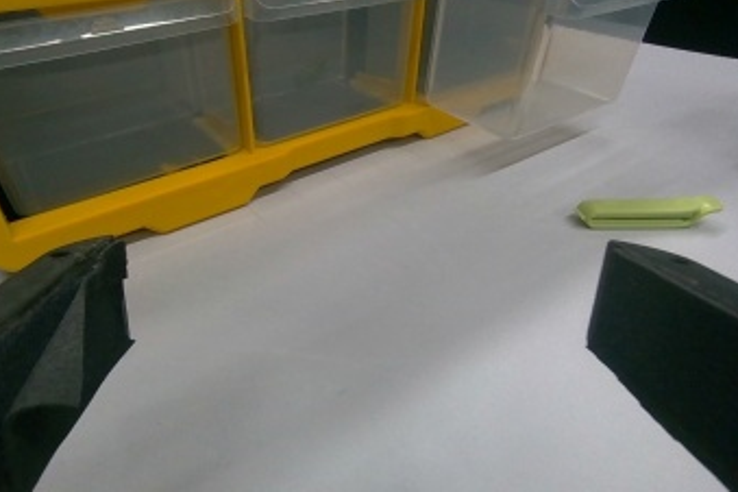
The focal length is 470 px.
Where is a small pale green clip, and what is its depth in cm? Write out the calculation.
Pixel: (619, 214)
Endpoints: (578, 214), (715, 211)
Apparent size = √((715 - 578)² + (214 - 211)²) = 137 px
Physical size ≈ 6.6 cm
Depth = focal length · physical size / apparent size = 470 · 6.6 / 137 = 22.6 cm
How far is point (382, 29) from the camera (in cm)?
27.2
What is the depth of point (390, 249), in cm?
23.2
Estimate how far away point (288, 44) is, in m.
0.242
